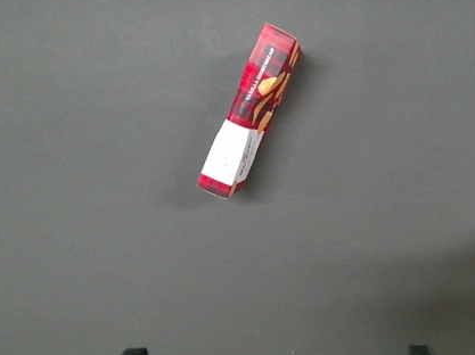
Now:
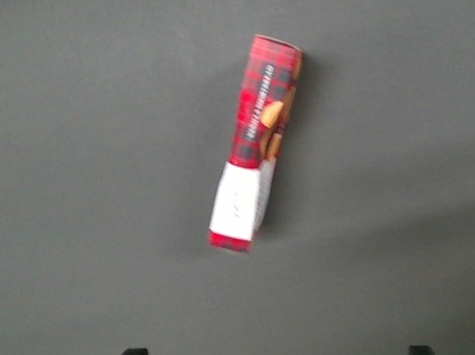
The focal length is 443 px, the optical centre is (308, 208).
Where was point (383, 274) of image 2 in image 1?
[338, 249]
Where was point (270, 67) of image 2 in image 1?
[272, 49]
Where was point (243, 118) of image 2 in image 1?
[244, 85]
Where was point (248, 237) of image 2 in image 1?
[231, 183]
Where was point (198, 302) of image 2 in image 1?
[176, 248]
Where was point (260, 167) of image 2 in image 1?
[251, 128]
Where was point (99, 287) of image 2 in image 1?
[93, 221]
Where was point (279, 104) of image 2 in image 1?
[274, 79]
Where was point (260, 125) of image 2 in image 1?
[256, 93]
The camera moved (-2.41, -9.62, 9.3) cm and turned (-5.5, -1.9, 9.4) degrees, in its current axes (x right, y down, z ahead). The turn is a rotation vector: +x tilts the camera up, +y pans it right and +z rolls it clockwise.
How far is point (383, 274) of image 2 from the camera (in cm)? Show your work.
Match in image 1: (338, 249)
Lens distortion: small
Corrected for the turn = (338, 249) rotated by (5.5, 1.9, -9.4) degrees = (355, 200)
Disparity in y = 200 - 274 = -74 px
Pixels from centre = 200 - 208 = -8 px
Depth = (focal length * move down - pixels from centre * move ahead) / disparity = (443 * (-9.62) - (-8) * 9.3) / (-74) = (-4261.66 - (-74.4)) / (-74) = -4187.26 / (-74) = 56.6 cm
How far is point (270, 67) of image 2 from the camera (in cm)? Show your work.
Match in image 1: (272, 49)
Lens distortion: small
Corrected for the turn = (272, 49) rotated by (5.5, 1.9, -9.4) degrees = (256, 7)
Disparity in y = 7 - 67 = -60 px
Pixels from centre = 7 - 208 = -201 px
Depth = (focal length * move down - pixels from centre * move ahead) / disparity = (443 * (-9.62) - (-201) * 9.3) / (-60) = (-4261.66 - (-1869.3)) / (-60) = -2392.36 / (-60) = 39.9 cm
